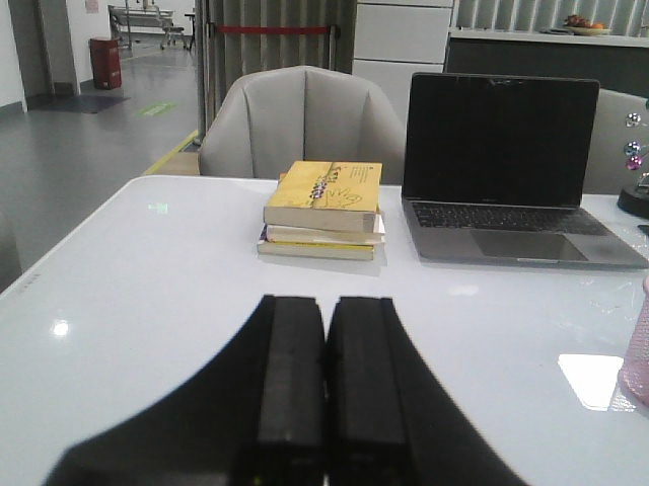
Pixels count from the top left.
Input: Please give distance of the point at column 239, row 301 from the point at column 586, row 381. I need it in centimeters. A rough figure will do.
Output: 35 centimeters
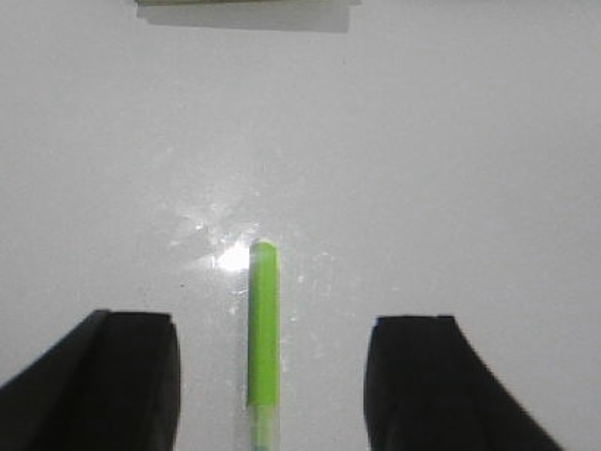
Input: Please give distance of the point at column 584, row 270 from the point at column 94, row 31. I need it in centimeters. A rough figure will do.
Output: 37 centimeters
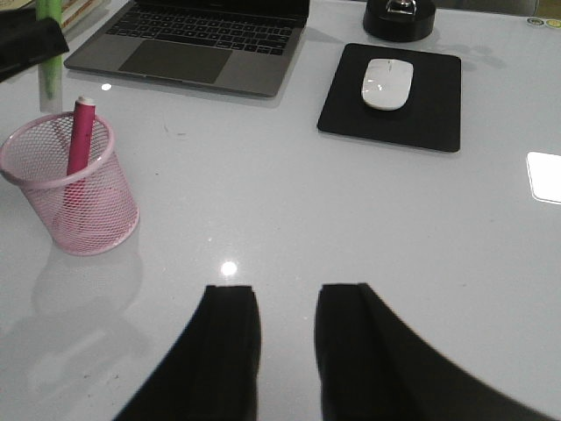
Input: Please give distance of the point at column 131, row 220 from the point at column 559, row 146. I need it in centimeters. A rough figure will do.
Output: 47 centimeters
